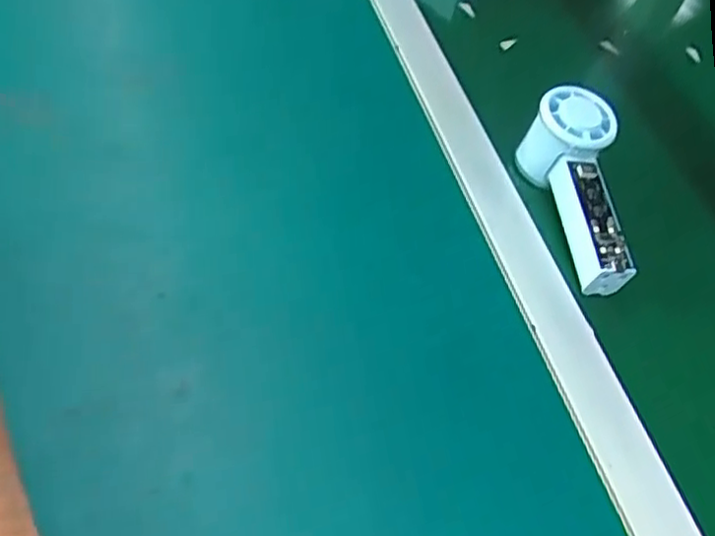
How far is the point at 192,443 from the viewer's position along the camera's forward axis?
349 millimetres

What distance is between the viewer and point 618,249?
1.467ft

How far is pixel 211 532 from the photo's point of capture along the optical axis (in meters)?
0.329

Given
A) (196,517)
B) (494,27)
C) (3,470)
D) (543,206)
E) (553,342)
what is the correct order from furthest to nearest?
(494,27) > (543,206) > (553,342) > (196,517) > (3,470)

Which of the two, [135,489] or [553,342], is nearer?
[135,489]

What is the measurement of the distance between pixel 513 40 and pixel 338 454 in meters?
0.417

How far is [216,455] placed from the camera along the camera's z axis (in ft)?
1.143

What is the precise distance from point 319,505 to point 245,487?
38 mm

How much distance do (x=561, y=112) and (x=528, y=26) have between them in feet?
0.525

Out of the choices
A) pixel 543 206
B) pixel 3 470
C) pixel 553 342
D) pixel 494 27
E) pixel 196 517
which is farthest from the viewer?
pixel 494 27

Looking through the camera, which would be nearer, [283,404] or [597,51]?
[283,404]

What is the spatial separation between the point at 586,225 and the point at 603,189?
0.100ft

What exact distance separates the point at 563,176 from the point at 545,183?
2.2cm

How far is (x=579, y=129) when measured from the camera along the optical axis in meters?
0.474

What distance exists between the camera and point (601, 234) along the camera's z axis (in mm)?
450

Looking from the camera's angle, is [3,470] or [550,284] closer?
[3,470]

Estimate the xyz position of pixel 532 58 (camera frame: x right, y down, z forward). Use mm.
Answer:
(157, -188, 617)

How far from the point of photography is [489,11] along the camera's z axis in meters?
0.612

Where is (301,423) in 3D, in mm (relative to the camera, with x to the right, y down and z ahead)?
(-29, 81, 359)

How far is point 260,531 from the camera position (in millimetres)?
331

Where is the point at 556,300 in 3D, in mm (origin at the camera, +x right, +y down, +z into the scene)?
(135, 22, 463)

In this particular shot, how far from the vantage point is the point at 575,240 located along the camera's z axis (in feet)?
1.528
